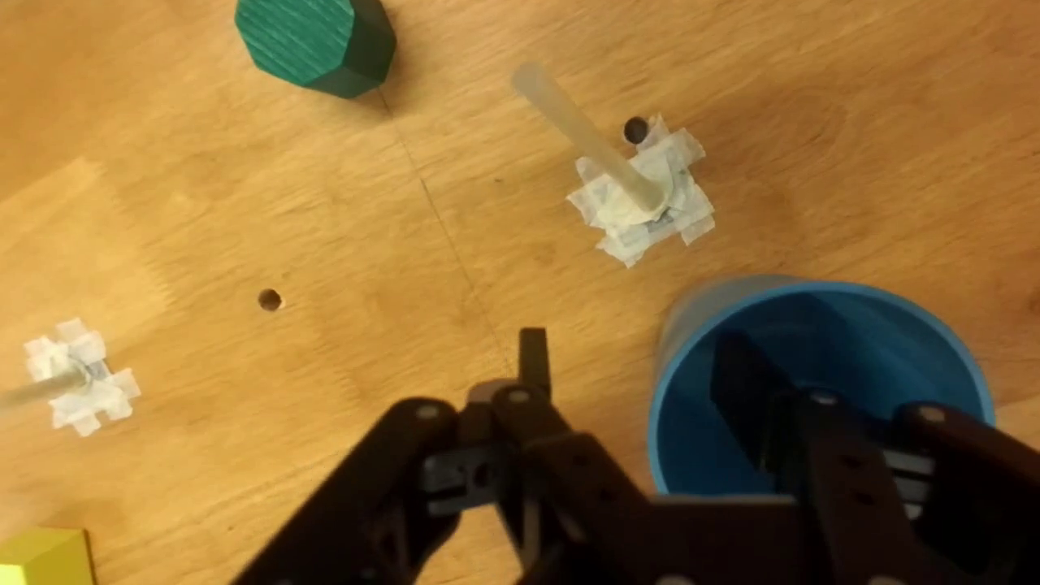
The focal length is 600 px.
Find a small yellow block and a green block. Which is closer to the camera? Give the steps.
Small yellow block: pixel (45, 557), depth ≈ 26.1 cm
Green block: pixel (319, 41), depth ≈ 18.2 cm
Comparison: 18.2 < 26.1
Closer: green block
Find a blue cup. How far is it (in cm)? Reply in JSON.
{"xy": [857, 344], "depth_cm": 18.3}
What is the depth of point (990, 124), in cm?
19.8
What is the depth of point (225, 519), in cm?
26.7
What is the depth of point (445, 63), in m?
0.216
